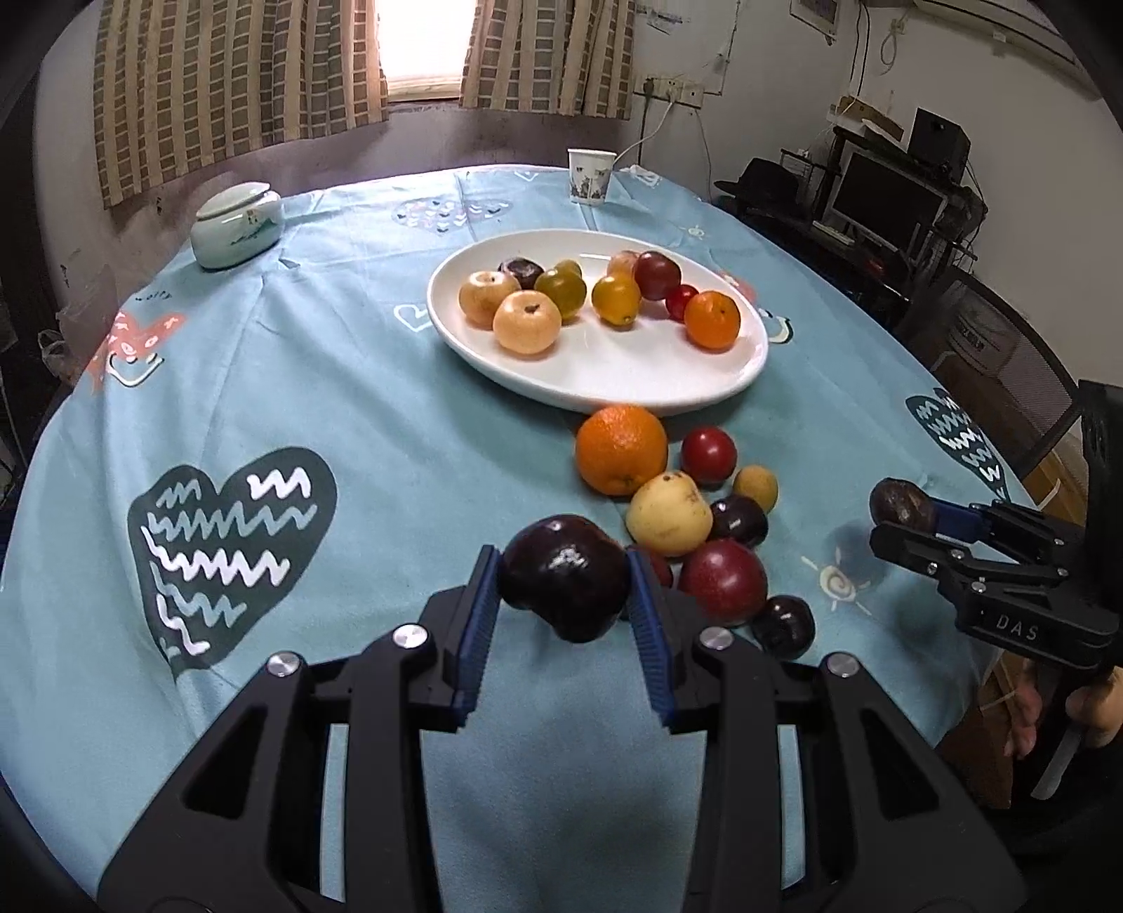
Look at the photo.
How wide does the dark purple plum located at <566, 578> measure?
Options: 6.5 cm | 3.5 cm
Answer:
3.5 cm
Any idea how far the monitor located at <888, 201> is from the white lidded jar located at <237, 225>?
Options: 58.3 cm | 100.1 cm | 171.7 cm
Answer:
171.7 cm
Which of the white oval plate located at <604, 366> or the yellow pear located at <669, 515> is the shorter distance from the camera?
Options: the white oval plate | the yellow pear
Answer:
the yellow pear
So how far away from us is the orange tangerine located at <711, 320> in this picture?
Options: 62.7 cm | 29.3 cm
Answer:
29.3 cm
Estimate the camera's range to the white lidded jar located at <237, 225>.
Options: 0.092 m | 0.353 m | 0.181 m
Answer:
0.353 m
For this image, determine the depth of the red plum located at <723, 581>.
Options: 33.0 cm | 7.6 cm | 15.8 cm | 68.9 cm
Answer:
15.8 cm
